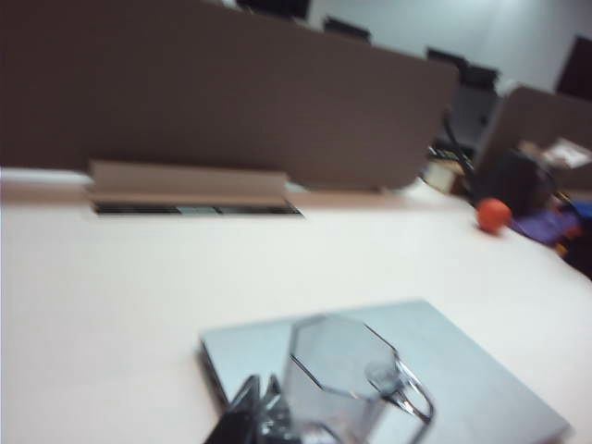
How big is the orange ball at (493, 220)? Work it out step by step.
Real size: about 9.0 cm
Edge pixels: (493, 198), (493, 235)
Size in the image = 235 - 198 = 37 px
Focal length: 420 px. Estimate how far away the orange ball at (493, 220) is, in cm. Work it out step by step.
Distance = focal length * real size / size in the image = 420 * 9.0 / 37 = 102.2 cm
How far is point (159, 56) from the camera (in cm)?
69.1
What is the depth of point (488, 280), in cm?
76.2
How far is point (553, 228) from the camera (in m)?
1.049
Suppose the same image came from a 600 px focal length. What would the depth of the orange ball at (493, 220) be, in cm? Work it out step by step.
Distance = focal length * real size / size in the image = 600 * 9.0 / 37 = 145.9 cm
